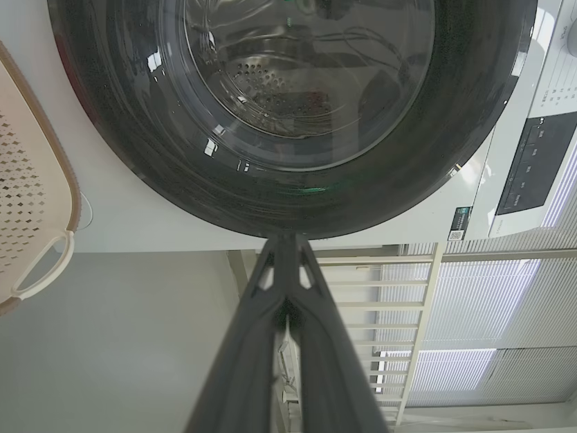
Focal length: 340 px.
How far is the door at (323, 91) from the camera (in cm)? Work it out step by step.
True span ~ 45.0 cm
Edges: (79, 91), (511, 91)
Span in pixels = 511 - 79 = 432 px
Distance = focal length * true span / span in pixels = 340 * 45.0 / 432 = 35.4 cm
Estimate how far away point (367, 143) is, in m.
0.40
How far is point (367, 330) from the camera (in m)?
1.95
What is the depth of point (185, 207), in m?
0.43
